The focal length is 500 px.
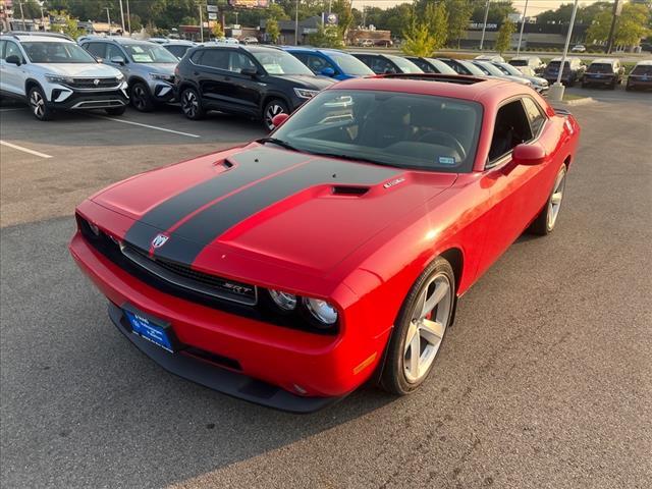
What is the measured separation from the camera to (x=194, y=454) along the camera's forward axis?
2.28 meters

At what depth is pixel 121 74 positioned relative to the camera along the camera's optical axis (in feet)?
35.8

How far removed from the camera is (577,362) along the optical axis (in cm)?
302

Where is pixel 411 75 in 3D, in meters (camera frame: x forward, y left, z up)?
(4.19, -0.72, 1.42)

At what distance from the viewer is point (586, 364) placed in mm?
3006

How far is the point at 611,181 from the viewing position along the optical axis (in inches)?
297

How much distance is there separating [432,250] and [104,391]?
1.88 meters

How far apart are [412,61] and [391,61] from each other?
1.55 meters

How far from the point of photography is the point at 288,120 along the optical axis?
393cm

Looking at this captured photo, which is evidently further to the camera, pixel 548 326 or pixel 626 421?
pixel 548 326

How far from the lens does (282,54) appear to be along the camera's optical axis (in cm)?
1085

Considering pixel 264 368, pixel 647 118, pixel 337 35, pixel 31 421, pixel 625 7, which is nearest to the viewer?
pixel 264 368

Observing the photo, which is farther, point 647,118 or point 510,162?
point 647,118

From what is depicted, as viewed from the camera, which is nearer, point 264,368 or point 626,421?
point 264,368

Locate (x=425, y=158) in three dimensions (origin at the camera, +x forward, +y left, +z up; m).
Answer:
(3.12, -0.62, 0.54)

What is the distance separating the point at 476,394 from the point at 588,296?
1.71 meters

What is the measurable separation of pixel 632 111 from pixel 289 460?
20.6 meters

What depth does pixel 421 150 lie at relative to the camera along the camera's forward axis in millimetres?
3186

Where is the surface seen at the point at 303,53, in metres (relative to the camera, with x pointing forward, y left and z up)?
(12.74, 0.59, 4.90)

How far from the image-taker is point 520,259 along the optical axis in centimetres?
446

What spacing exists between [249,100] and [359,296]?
9019 mm

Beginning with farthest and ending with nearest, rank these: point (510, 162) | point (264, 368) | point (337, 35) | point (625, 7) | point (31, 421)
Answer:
point (625, 7)
point (337, 35)
point (510, 162)
point (31, 421)
point (264, 368)

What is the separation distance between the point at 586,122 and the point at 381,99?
528 inches
